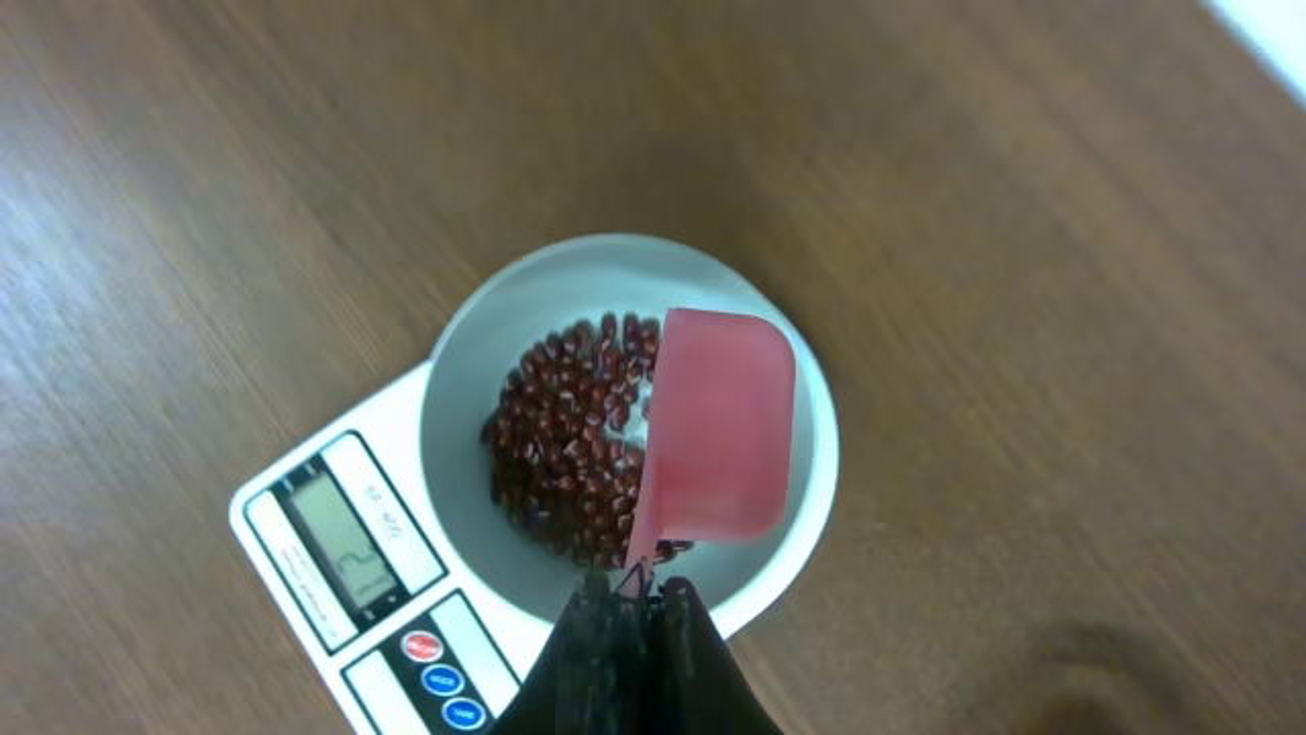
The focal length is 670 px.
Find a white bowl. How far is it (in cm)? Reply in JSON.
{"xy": [596, 274], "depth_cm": 22.4}
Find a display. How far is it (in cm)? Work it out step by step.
Pixel: (329, 517)
Endpoints: (304, 484), (376, 597)
Size in the image = sqrt((376 - 304)**2 + (597 - 484)**2) = 134 px
True size ~ 5.2 cm
Depth = focal length * true size / size in the image = 670 * 5.2 / 134 = 26.0 cm
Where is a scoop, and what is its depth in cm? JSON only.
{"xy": [715, 486], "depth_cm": 11.4}
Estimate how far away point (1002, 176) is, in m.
0.316
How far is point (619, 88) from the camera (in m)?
0.311
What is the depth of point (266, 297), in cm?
28.4
